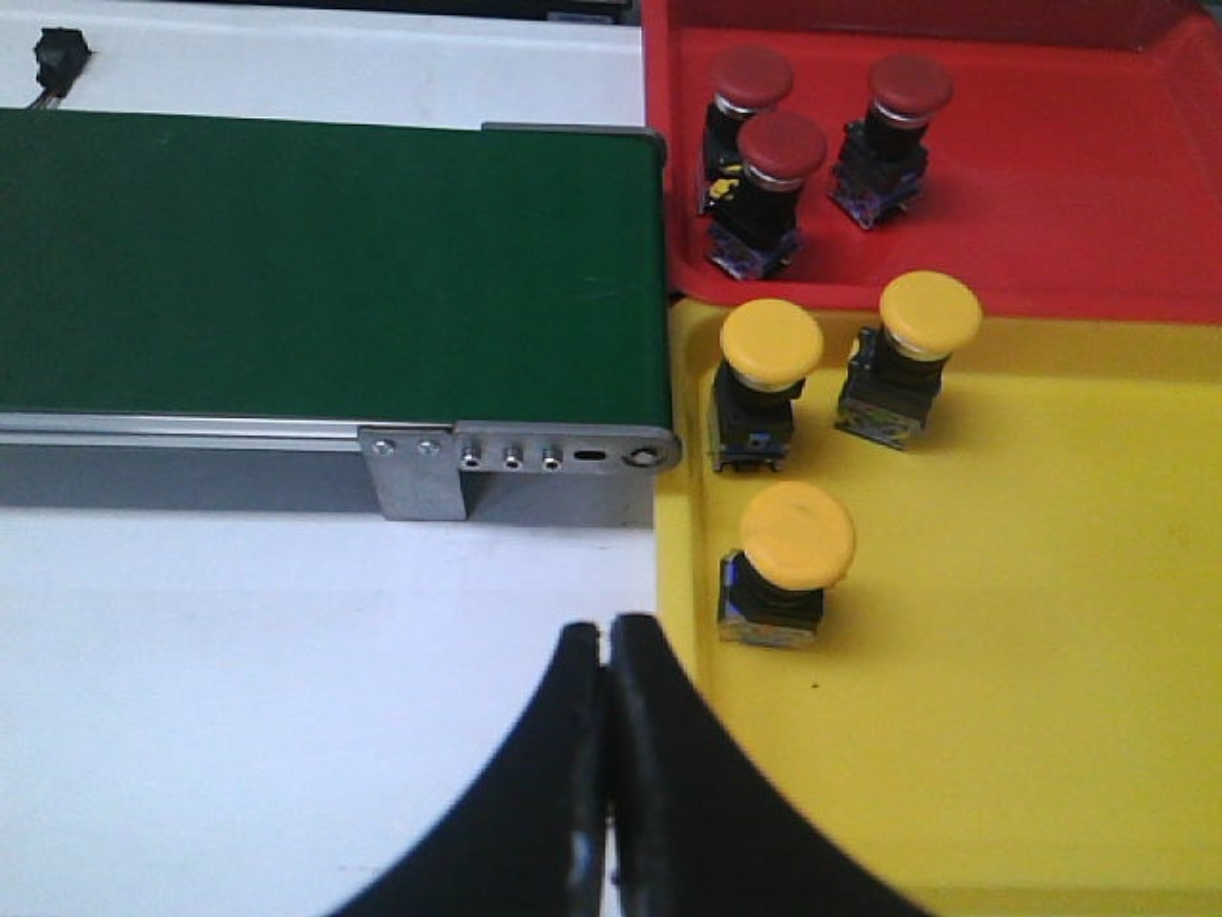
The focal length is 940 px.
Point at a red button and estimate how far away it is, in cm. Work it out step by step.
Location: (753, 77)
Opposite edges: (713, 78), (791, 78)
Span in the image = 791 − 713 = 78 px
Actual span ≈ 3.4 cm
Distance from the camera = focal length × actual span ÷ span in the image = 940 × 3.4 ÷ 78 = 41.0 cm
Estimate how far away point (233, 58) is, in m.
0.53
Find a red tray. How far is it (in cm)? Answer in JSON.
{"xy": [1072, 199], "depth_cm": 49.4}
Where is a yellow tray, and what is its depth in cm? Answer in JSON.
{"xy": [995, 725], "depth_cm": 34.7}
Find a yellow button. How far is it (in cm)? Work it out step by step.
Location: (795, 530)
Opposite edges: (739, 535), (854, 535)
Span in the image = 854 − 739 = 115 px
Actual span ≈ 3.7 cm
Distance from the camera = focal length × actual span ÷ span in the image = 940 × 3.7 ÷ 115 = 30.2 cm
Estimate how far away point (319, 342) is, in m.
0.34
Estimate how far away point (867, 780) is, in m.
0.34
